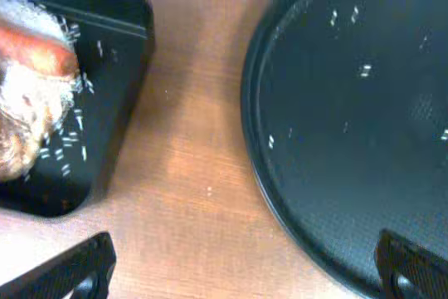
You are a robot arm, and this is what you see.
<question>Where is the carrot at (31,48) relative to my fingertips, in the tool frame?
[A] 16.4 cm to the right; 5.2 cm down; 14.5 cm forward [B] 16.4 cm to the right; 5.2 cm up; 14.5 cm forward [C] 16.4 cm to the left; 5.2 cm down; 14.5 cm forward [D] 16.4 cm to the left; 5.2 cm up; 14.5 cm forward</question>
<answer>[D] 16.4 cm to the left; 5.2 cm up; 14.5 cm forward</answer>
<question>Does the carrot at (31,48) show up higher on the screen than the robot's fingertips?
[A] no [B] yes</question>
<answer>[B] yes</answer>
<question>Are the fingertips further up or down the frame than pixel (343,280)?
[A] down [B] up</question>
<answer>[B] up</answer>
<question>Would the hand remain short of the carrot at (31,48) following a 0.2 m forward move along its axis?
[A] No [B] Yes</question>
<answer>[A] No</answer>
